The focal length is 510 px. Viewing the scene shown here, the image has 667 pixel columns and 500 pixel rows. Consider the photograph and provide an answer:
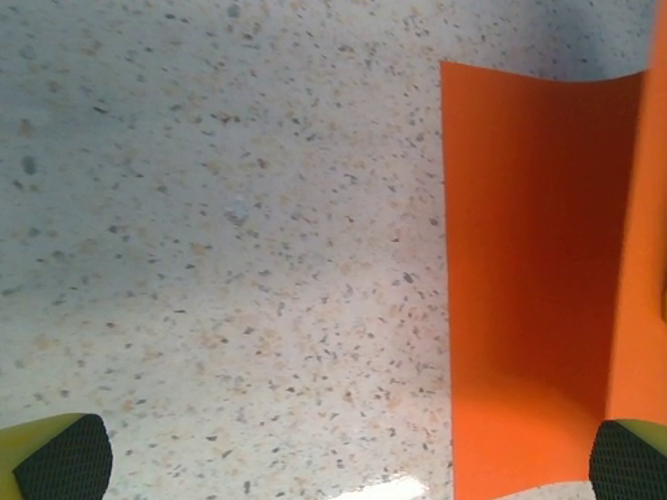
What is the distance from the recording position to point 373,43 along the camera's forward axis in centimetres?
20.2

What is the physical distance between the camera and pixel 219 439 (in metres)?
0.171

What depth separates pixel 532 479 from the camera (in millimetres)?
227

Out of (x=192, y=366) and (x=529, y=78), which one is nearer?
(x=192, y=366)

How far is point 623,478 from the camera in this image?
8.2 cm

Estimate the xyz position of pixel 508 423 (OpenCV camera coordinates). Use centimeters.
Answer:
(7.8, 7.7, 22.2)

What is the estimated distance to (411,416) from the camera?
20.2 centimetres

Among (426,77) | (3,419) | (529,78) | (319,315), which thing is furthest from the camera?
(529,78)

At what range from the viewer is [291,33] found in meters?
0.188

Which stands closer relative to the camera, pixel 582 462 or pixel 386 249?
pixel 386 249

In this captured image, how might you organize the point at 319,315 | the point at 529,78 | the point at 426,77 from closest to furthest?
1. the point at 319,315
2. the point at 426,77
3. the point at 529,78

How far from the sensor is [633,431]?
0.079 metres

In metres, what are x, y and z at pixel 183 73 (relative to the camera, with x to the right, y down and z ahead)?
(-0.051, -0.059, 0.171)

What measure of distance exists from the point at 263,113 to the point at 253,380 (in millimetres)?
95

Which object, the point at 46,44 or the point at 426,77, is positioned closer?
the point at 46,44

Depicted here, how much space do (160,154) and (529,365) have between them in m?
0.179

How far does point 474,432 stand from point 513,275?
2.80 inches

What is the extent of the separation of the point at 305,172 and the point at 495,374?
0.121 meters

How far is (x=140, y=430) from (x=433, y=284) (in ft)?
0.399

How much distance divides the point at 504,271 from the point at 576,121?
88 mm

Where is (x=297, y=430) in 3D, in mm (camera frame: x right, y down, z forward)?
(-13, 65, 183)

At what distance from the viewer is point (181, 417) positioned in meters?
0.166

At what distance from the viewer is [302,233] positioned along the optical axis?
18.7 cm
